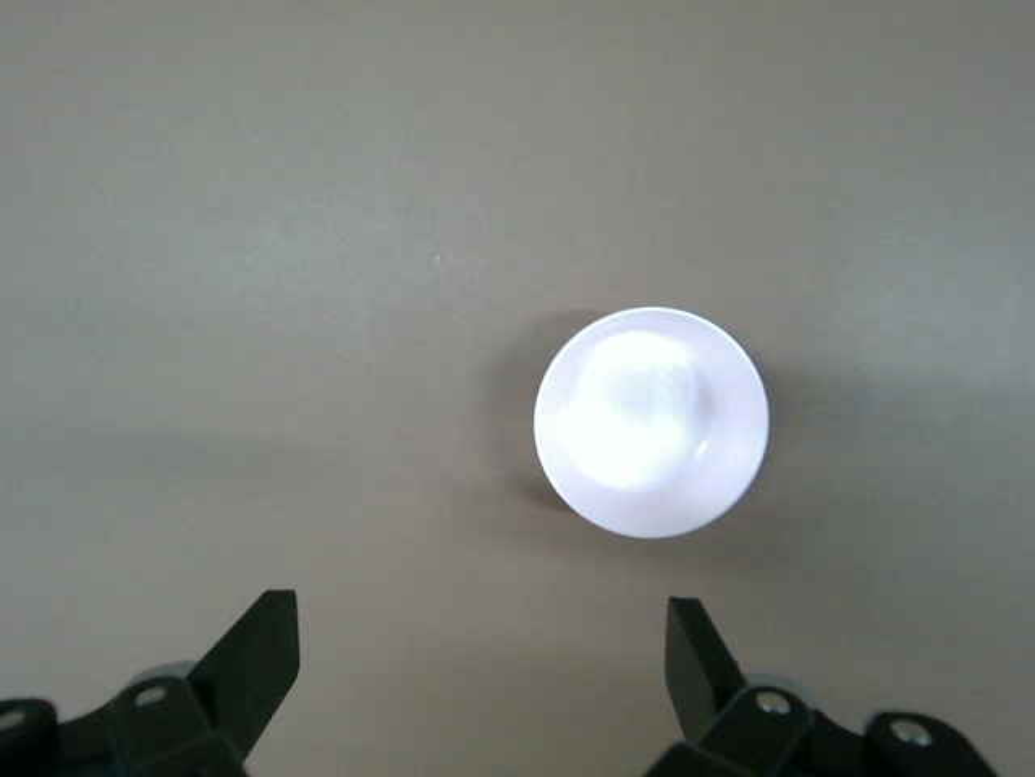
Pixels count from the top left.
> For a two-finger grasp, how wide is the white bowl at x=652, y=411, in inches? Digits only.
4.9
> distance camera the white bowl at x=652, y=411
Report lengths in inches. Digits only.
13.9
